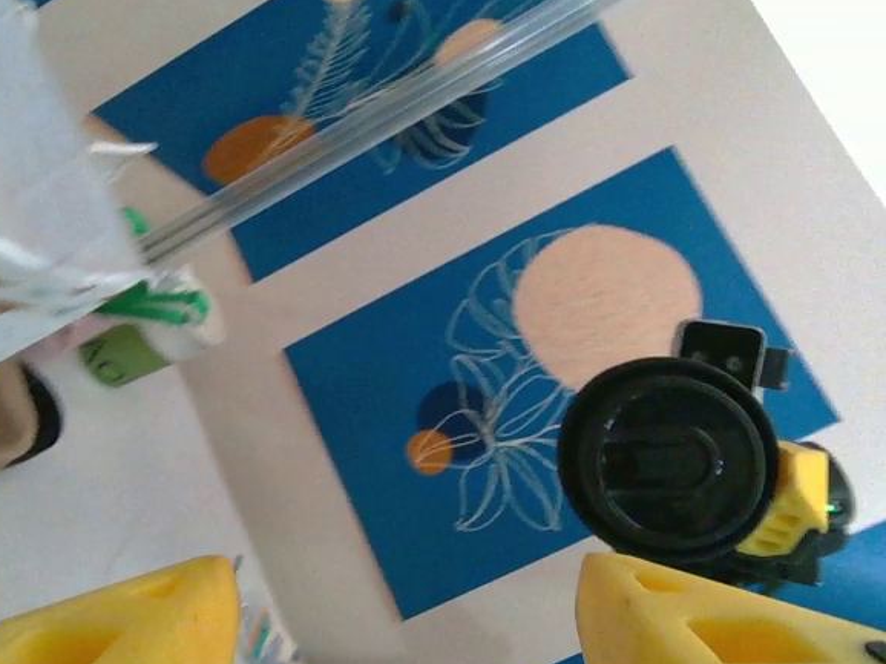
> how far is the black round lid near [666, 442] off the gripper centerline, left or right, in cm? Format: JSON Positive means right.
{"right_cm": 10.7}
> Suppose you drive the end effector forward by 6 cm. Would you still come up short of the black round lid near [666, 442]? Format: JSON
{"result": true}
